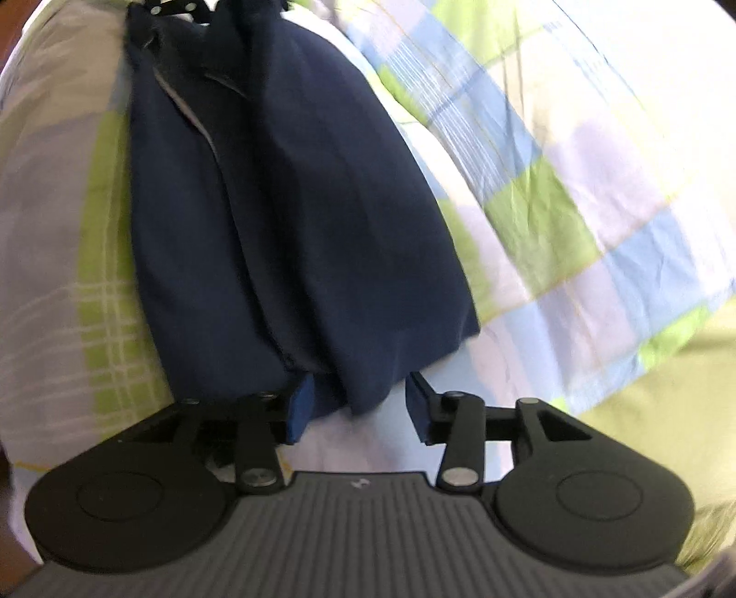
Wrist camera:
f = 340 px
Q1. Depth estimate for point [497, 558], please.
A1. From where the picture was taken, point [497, 558] is about 3.7cm away.

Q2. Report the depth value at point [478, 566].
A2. Point [478, 566] sits 3.6cm from the camera.

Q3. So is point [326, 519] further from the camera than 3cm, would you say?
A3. yes

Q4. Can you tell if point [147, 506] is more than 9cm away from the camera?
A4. no

